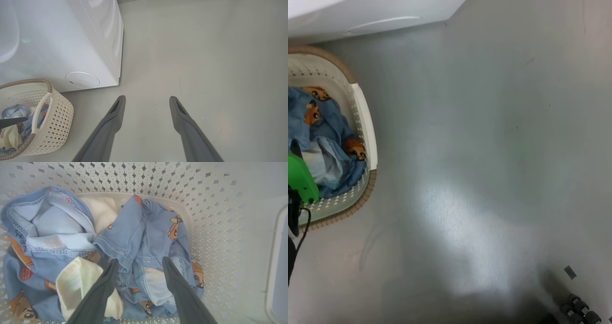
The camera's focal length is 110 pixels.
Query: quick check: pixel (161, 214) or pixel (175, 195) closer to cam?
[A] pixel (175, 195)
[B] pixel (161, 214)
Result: B
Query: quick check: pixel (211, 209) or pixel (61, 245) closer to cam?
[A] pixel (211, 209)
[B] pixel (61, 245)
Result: B
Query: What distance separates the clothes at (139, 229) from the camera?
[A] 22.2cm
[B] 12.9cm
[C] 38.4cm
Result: B
